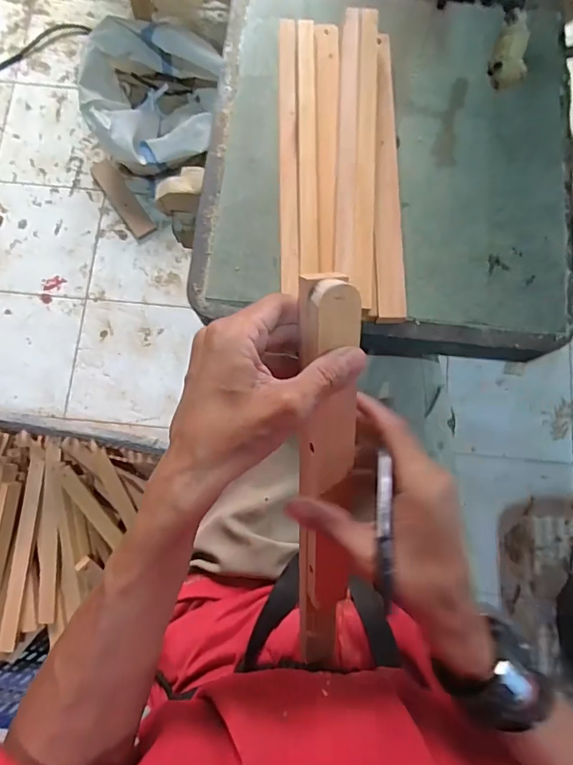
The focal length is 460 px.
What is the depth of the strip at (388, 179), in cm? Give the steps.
Edge pixels: (378, 36), (392, 322)
Real size ≈ 27.4 cm
Apparent size = √((392 - 378)² + (322 - 36)²) = 286 px
Distance from the camera = focal length × real size / apparent size = 460 × 27.4 / 286 = 44.1 cm
